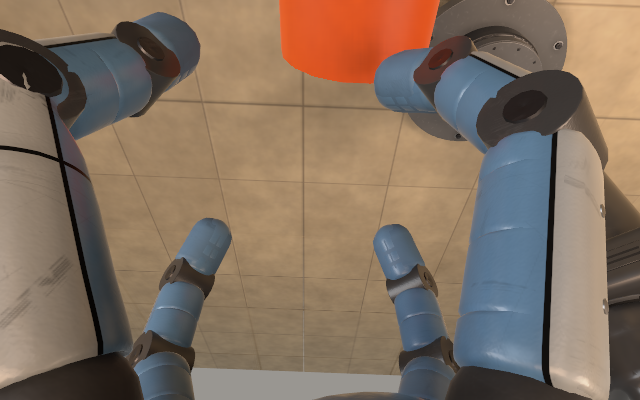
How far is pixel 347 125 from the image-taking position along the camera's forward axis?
1.29m

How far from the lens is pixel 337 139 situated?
4.376ft

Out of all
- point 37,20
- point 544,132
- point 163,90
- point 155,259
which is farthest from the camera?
point 155,259

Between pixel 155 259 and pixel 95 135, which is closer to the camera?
pixel 95 135

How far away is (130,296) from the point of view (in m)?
2.16

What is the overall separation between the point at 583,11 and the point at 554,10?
4.66 inches

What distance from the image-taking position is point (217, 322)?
7.741 feet

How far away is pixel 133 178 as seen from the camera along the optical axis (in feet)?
4.91

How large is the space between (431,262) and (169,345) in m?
1.85

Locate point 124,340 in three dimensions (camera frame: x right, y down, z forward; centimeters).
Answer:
(-2.6, 1.9, 4.8)

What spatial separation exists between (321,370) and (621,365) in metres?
2.71

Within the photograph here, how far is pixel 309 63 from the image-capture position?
0.438 feet

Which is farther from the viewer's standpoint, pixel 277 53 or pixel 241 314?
pixel 241 314

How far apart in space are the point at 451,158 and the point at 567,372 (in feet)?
4.71

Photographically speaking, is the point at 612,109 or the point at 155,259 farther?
the point at 155,259

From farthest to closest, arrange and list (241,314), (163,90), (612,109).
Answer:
(241,314)
(612,109)
(163,90)

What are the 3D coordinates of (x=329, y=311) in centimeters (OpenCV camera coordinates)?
(5.9, 69.2, 222.1)

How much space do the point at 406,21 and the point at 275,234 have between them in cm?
163.6

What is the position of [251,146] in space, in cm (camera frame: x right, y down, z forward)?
(-26.1, -20.4, 136.6)

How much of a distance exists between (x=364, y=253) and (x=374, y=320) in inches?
27.66

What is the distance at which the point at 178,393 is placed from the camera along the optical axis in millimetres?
106

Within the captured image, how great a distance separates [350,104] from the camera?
4.043 ft

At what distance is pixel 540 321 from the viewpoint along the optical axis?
4.5cm
